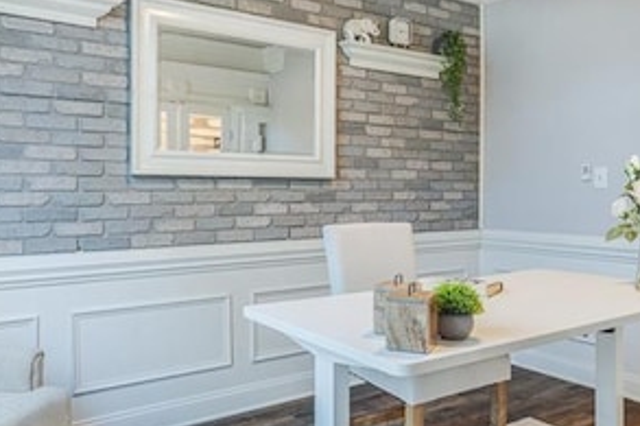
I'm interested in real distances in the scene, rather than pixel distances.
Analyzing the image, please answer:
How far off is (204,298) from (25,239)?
0.86m

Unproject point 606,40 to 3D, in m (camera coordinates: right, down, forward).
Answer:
(1.65, -1.00, 3.30)

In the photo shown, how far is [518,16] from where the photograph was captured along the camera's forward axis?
3.77m

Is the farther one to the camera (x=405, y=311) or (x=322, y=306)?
(x=322, y=306)

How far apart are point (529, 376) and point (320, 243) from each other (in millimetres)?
1597

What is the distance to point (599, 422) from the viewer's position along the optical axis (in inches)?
85.7

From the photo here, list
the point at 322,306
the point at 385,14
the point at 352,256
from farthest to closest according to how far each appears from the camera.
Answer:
the point at 385,14
the point at 352,256
the point at 322,306

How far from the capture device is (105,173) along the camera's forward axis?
2.66 meters

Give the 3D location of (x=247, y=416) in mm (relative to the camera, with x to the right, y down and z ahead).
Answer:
(-361, 1030, 3022)

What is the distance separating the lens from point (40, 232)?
2520 millimetres

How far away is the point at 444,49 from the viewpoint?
3.72m

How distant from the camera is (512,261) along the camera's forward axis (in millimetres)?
3869

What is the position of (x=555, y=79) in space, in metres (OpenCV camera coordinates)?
(1.47, -0.83, 3.56)

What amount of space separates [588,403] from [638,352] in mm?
402

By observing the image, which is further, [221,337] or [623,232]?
[221,337]

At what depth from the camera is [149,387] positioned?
2.81 meters

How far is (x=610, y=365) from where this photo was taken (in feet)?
7.01

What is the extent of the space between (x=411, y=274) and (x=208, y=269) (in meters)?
1.03

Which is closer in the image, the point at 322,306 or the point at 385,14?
the point at 322,306

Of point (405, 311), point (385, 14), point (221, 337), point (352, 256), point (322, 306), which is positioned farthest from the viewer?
point (385, 14)

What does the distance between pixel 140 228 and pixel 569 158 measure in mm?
2496

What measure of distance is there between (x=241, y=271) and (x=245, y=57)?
1.11m

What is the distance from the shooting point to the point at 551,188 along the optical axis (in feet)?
11.8
